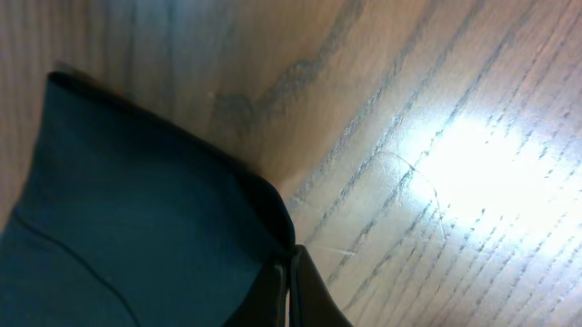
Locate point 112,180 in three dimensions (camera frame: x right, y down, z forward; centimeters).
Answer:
(-7.8, 0.8, 13.0)

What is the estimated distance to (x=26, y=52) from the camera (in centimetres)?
11.5

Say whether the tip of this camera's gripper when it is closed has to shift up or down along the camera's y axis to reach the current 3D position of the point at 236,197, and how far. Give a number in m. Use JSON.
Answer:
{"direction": "up", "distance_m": 0.020}

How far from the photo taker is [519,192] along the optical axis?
0.114m

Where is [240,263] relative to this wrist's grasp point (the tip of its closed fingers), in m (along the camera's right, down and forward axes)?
(-0.023, 0.014, 0.045)

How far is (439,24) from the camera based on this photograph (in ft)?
0.315

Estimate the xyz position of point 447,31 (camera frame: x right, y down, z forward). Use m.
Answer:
(0.053, -0.043, 0.096)

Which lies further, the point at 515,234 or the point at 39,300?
the point at 39,300

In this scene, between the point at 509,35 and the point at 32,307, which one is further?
the point at 32,307

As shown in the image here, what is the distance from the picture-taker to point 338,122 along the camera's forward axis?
112mm

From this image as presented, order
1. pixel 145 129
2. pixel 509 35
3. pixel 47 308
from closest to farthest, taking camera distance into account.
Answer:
pixel 509 35, pixel 145 129, pixel 47 308

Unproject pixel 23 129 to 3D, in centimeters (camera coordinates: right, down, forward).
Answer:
(-11.6, -1.4, 12.8)

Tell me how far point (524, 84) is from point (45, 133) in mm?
187

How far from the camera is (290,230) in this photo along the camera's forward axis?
131 mm

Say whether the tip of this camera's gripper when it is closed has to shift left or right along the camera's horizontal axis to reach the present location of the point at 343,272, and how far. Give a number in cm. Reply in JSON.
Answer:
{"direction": "right", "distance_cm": 2.6}

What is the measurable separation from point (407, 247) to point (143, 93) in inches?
5.05

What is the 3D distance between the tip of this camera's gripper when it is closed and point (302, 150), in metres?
0.046

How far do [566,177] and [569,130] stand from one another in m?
0.019

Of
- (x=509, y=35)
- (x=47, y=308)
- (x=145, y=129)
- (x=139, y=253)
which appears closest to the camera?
(x=509, y=35)

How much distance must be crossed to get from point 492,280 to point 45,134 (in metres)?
0.206

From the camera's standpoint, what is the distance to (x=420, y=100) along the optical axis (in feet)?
0.346

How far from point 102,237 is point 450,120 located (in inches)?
6.40

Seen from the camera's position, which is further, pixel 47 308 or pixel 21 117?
pixel 47 308

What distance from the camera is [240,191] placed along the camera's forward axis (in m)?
0.125

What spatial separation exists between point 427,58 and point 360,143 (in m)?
0.037

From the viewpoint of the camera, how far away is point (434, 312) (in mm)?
140

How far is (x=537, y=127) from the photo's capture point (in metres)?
0.104
